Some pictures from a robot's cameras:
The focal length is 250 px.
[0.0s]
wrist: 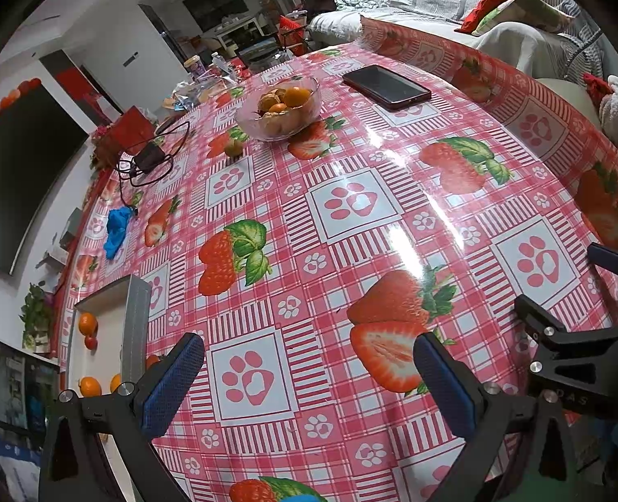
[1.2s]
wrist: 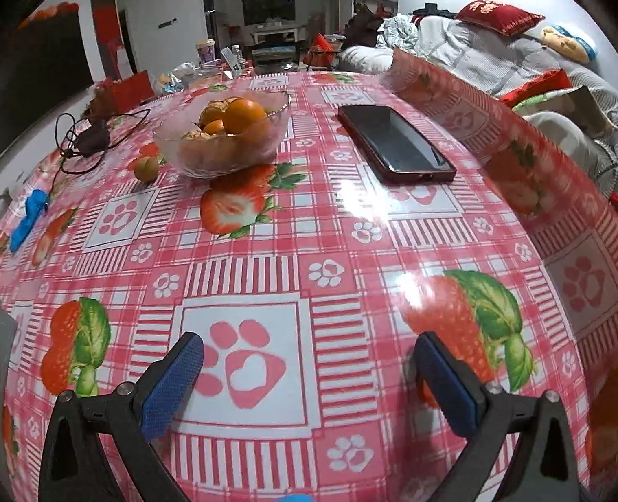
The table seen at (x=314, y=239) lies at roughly 0.15 metres from the camera.
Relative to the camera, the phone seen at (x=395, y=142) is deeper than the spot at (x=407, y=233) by 0.06 metres.
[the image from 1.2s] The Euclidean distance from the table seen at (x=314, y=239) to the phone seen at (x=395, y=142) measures 0.14 metres.
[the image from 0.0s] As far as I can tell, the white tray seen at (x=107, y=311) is 0.27 metres from the camera.
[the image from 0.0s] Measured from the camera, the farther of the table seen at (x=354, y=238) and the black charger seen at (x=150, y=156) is the black charger.
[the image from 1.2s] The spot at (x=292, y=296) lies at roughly 0.13 metres from the camera.
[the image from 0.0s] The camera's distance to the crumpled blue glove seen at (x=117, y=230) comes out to 0.36 metres.
